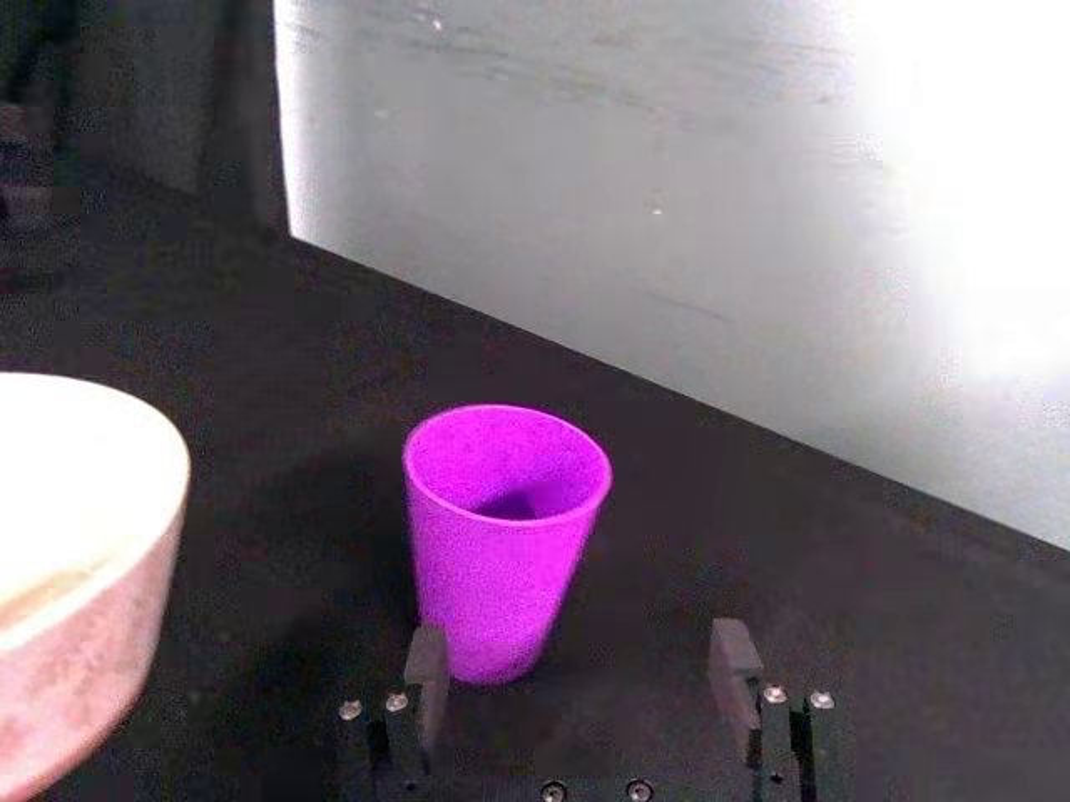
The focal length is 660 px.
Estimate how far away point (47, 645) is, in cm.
14.9
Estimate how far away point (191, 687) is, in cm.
22.4
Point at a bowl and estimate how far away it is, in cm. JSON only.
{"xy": [69, 552], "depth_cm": 23.3}
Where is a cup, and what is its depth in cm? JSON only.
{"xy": [500, 535], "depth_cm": 19.2}
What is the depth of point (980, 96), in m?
0.531
